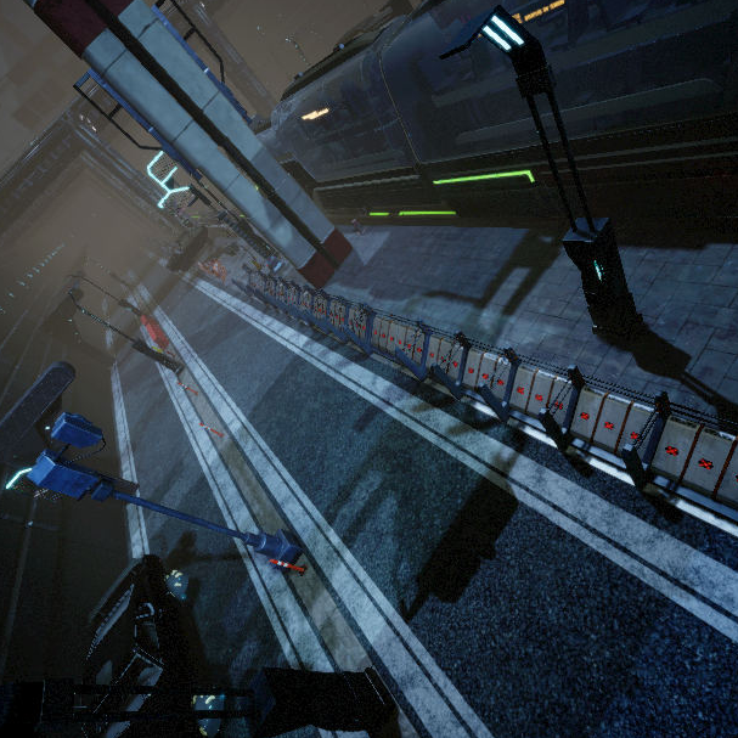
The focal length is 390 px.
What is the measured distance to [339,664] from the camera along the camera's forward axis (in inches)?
273

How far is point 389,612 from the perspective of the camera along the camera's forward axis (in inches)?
273

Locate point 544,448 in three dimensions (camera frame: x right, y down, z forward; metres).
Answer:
(3.09, 1.39, 6.83)

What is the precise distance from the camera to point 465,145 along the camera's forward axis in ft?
33.4

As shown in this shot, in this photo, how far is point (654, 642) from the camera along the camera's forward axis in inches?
188

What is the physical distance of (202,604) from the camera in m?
9.84

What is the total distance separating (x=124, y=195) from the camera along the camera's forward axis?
44.1m

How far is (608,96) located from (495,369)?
18.6ft

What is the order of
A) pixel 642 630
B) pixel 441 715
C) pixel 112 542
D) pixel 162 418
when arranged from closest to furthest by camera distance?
pixel 642 630 < pixel 441 715 < pixel 112 542 < pixel 162 418

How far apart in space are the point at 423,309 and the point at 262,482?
6686mm

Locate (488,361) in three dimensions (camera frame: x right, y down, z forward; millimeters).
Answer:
(2371, -150, 7690)

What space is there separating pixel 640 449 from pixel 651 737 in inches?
130

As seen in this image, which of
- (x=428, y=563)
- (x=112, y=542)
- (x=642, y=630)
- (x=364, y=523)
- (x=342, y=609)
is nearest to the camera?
(x=642, y=630)

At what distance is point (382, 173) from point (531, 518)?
10916 mm

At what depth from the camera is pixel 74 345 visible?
27602 mm

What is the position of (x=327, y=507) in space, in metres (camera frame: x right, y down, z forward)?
(-0.95, 3.21, 9.09)

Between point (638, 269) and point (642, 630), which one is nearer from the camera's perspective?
point (642, 630)

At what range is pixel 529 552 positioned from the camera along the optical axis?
610 cm

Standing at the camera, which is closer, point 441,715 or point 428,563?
point 441,715

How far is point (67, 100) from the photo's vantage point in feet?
187

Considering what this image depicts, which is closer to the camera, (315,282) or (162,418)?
(315,282)

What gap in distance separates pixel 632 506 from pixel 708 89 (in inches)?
247

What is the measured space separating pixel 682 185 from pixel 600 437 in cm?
494
